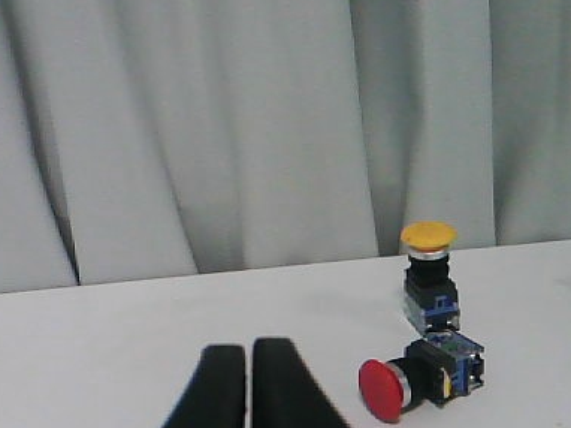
In this image, the depth of the red button @ <419, 376> is roughly 18.1 inches.
The estimated depth of the spot at <271, 89> from the camera is 24.1 inches.
Between the spot at <23, 286> and the spot at <111, 355>, the more distant from the lens is the spot at <23, 286>.
The segment joining the spot at <23, 286> and the red button @ <419, 376> has a length of 16.5 inches.
Of the pair the spot at <349, 186> and the spot at <220, 419>, the one farther out is the spot at <349, 186>.
The distance between the lens and the spot at <555, 107> is 24.4 inches.
